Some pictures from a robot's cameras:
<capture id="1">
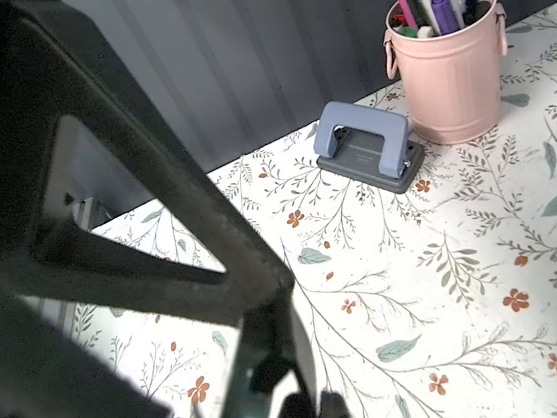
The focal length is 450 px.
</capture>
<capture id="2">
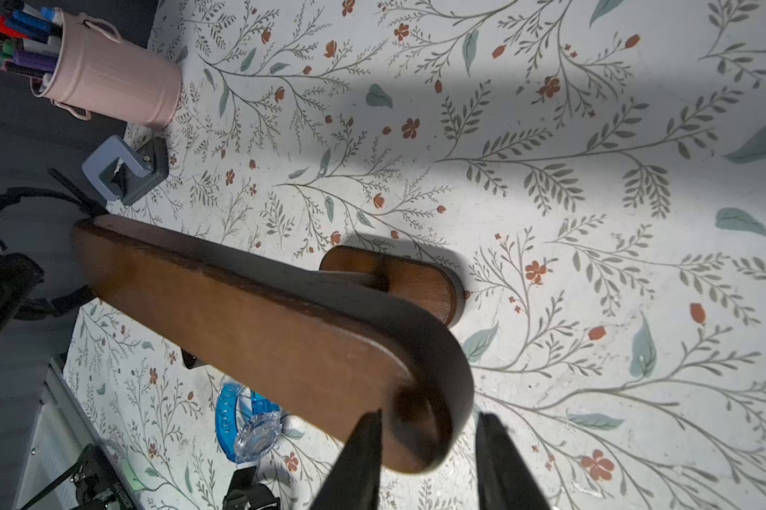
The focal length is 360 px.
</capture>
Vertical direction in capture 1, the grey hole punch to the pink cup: up.
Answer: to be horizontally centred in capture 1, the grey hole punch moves left.
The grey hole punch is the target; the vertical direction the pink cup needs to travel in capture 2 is down.
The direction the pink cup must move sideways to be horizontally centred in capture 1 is left.
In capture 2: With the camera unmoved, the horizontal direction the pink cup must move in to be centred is right.
